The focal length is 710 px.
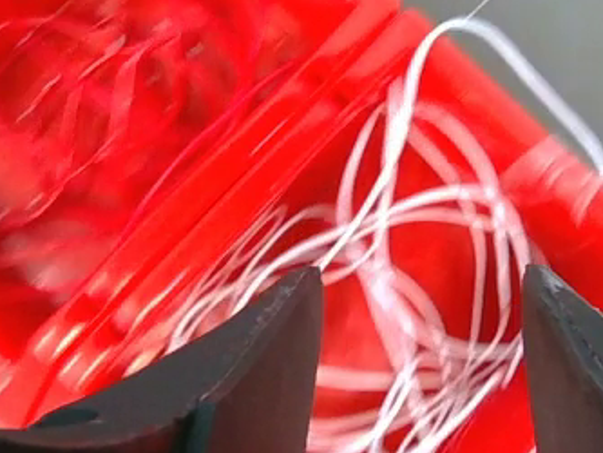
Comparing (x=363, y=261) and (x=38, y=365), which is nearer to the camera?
(x=38, y=365)

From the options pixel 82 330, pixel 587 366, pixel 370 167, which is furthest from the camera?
pixel 370 167

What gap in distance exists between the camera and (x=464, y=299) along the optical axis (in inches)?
10.72

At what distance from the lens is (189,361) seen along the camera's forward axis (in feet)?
0.32

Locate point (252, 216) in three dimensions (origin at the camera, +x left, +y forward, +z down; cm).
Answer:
(1.3, 20.1, -0.3)

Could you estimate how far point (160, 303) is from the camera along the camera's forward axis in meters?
0.20

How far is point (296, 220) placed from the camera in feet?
0.74

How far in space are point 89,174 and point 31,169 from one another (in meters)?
0.02

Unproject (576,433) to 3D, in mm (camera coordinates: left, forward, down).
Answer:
(-36, 90, 28)

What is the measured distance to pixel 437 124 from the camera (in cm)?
22.0

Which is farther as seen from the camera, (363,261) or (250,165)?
(363,261)

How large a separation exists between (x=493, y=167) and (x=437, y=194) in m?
0.02

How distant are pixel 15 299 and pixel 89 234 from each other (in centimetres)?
3.3

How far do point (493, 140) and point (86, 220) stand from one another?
0.503 ft

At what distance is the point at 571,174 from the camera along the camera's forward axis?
7.81 inches

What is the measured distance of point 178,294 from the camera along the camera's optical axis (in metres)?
0.20

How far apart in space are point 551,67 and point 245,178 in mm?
155

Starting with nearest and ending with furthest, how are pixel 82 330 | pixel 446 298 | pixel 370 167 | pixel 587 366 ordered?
pixel 587 366
pixel 82 330
pixel 370 167
pixel 446 298

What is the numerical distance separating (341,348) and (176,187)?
0.10m

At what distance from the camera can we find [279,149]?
0.20m

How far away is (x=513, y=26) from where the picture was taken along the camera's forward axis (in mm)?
286

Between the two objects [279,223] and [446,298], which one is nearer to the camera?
[279,223]

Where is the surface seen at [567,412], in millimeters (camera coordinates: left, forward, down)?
(-38, 97, 26)
